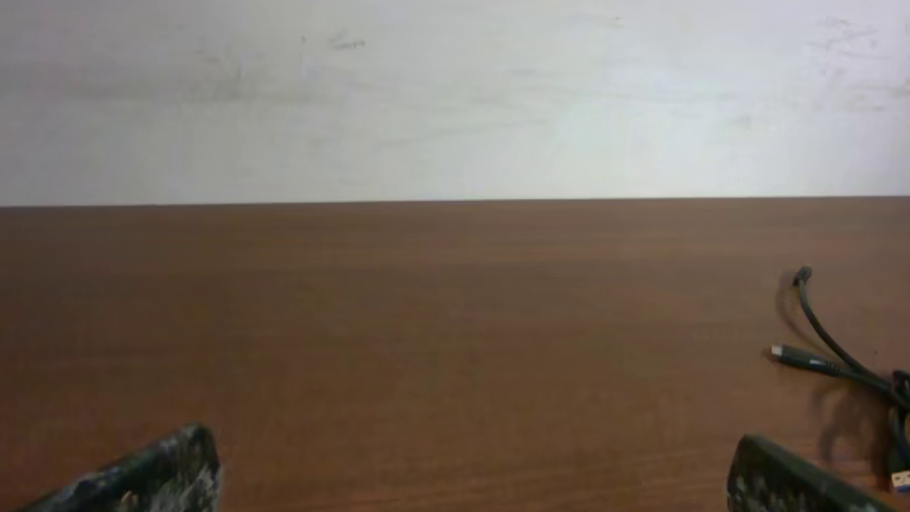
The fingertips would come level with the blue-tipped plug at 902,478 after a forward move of 0.149 m.
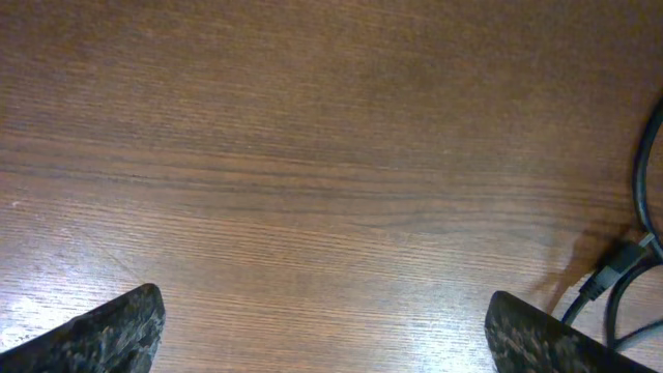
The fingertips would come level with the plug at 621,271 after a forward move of 0.095 m.
